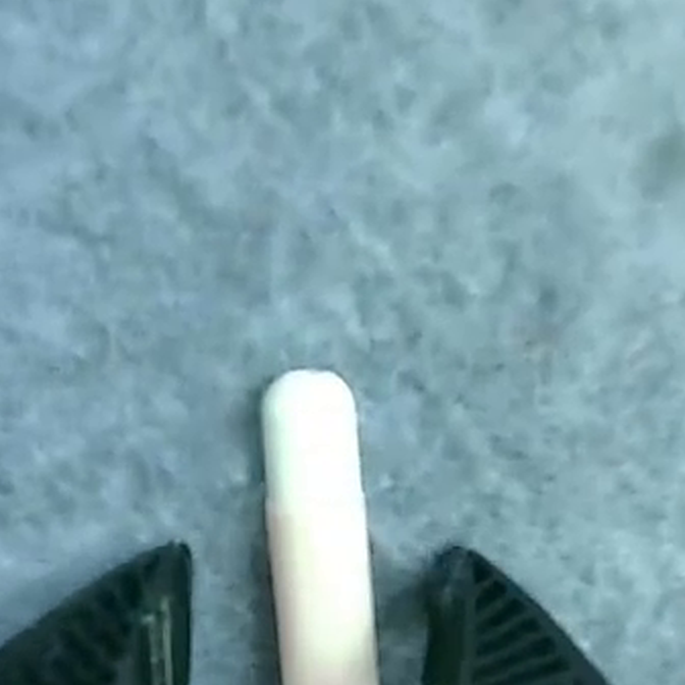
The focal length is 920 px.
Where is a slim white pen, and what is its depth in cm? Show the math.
Location: (310, 420)
Edges: (278, 629), (374, 628)
Apparent size = sqrt((374 - 278)^2 + (629 - 628)^2) = 96 px
Physical size ≈ 1.3 cm
Depth = focal length * physical size / apparent size = 920 * 1.3 / 96 = 12.5 cm
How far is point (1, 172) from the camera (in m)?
0.120
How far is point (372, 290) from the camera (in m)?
0.124
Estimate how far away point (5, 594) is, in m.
0.130
